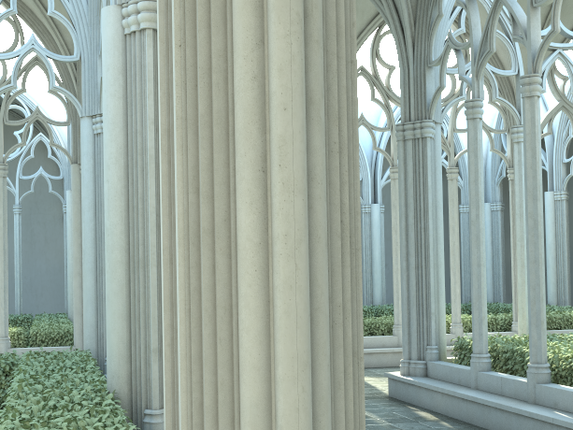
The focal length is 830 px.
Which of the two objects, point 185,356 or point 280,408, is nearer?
point 280,408

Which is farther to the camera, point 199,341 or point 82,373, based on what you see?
point 82,373

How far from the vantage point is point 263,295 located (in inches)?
112

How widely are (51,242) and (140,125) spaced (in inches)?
871

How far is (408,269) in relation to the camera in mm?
12353

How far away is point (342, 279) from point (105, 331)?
27.3 ft

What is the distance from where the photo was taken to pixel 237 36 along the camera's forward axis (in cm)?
293

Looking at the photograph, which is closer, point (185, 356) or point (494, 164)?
point (185, 356)

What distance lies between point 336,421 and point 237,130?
1.10m

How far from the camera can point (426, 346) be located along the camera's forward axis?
1213cm

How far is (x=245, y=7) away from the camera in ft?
9.59

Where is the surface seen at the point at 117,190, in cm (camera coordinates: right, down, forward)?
(-137, -20, 663)

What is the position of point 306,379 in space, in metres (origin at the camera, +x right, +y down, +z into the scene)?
(0.07, 0.55, 2.78)

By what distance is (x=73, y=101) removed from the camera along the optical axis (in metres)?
11.2

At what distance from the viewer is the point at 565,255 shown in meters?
23.4

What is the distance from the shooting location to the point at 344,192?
3.10 meters

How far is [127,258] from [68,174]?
57.1 ft

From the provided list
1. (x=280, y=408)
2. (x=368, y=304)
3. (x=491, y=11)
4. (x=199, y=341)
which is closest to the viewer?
(x=280, y=408)

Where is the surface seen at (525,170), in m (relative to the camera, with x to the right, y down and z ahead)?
(2.70, -0.49, 9.74)

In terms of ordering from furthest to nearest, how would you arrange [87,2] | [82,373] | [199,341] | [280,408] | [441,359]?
[441,359]
[87,2]
[82,373]
[199,341]
[280,408]

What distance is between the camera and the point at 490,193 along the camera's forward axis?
90.0 feet

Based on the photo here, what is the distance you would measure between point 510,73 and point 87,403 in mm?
9274

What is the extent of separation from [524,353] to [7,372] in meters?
6.36
